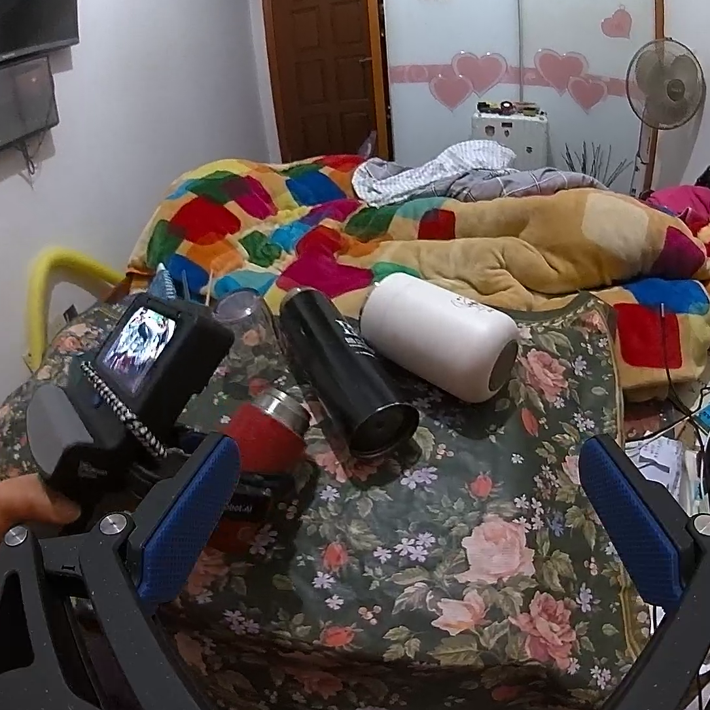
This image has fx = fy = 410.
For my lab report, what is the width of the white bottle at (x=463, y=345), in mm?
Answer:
79 mm
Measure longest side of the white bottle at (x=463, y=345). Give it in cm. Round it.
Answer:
15 cm
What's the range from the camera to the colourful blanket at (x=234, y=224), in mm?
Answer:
861 mm
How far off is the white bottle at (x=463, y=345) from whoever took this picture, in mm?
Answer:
323 mm
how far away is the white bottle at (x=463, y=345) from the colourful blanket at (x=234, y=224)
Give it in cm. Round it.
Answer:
74 cm
